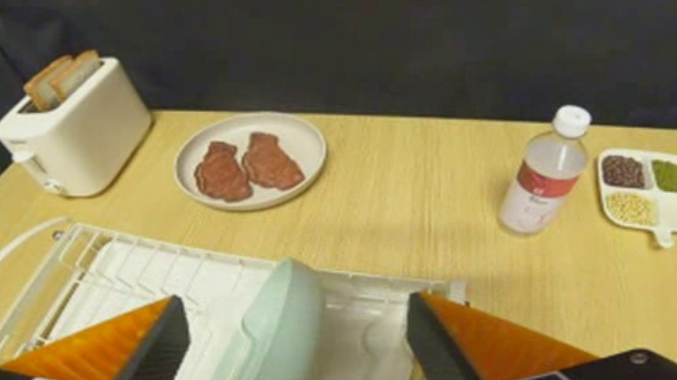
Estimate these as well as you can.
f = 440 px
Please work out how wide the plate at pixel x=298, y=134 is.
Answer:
About 0.211 m.
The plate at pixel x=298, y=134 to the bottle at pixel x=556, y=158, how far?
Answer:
It comes to 0.359 m.
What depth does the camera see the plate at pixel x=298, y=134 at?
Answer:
Maybe 0.624 m.
